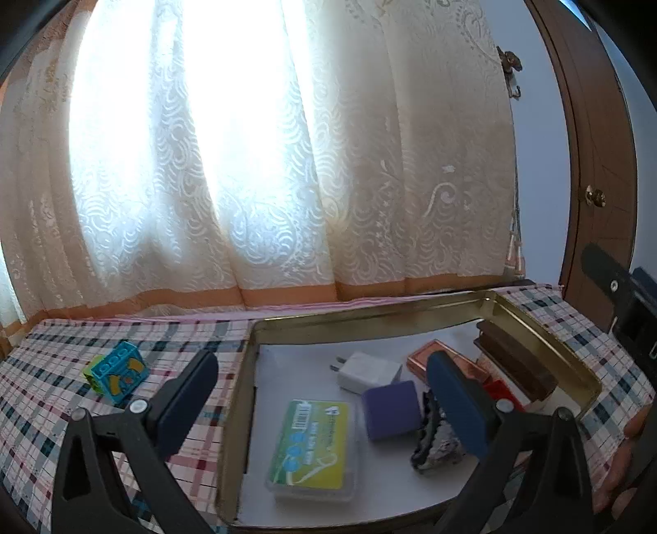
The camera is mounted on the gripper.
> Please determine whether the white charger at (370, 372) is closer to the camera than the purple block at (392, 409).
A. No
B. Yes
A
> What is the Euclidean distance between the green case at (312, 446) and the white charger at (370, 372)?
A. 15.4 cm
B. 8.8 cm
B
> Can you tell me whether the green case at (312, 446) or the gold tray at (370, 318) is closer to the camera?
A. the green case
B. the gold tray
A
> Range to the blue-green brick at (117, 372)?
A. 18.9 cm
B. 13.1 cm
A
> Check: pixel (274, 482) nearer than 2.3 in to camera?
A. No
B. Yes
A
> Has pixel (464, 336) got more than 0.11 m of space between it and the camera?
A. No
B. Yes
B
